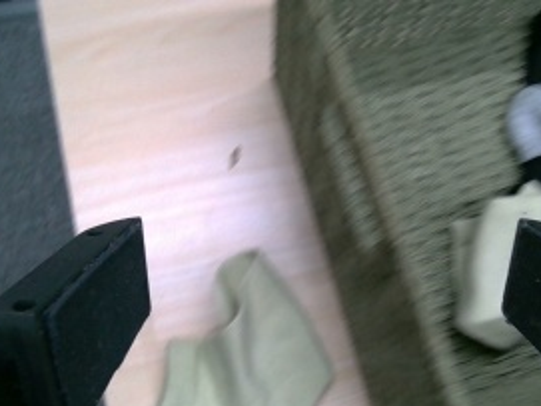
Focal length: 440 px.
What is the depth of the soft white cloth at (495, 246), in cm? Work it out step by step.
True size ≈ 8.8 cm
Endpoints: (470, 337), (510, 196)
Apparent size = √((510 - 470)² + (337 - 196)²) = 147 px
Depth = focal length · true size / apparent size = 440 · 8.8 / 147 = 26.3 cm
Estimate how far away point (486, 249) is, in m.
0.26
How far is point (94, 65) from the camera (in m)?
0.32
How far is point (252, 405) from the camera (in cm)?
25.5
